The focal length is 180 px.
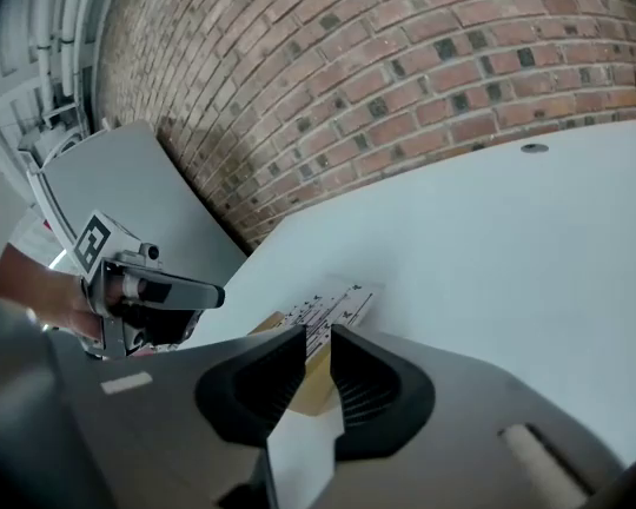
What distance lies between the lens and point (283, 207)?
648 millimetres

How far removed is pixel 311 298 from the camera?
0.223m

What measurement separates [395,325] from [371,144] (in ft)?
1.350

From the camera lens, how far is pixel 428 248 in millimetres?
195

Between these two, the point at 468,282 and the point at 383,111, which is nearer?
the point at 468,282

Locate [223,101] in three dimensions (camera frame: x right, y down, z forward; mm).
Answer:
(-308, -480, 414)

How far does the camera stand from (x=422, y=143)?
331 millimetres

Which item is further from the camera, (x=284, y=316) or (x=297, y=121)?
(x=297, y=121)

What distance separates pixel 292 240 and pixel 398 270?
29.7 cm

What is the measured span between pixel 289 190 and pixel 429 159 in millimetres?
433

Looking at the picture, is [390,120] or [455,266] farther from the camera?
[390,120]

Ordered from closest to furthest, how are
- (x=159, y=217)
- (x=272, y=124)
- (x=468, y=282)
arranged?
(x=468, y=282), (x=272, y=124), (x=159, y=217)

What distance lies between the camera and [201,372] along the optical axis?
0.154 ft

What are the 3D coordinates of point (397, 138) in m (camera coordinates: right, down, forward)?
(0.187, -0.271, 0.347)

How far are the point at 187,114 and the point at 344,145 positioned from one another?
2.085 feet

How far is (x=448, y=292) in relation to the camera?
143 mm

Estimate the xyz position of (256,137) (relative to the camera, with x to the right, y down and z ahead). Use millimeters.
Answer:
(-197, -365, 477)

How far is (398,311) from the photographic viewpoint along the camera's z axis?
0.162 meters

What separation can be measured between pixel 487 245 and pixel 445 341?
114mm

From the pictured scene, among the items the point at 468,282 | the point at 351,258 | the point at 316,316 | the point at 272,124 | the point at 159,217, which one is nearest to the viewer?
the point at 468,282

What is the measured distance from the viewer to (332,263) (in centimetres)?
28.3

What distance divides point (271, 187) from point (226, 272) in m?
0.452

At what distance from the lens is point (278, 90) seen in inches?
13.87
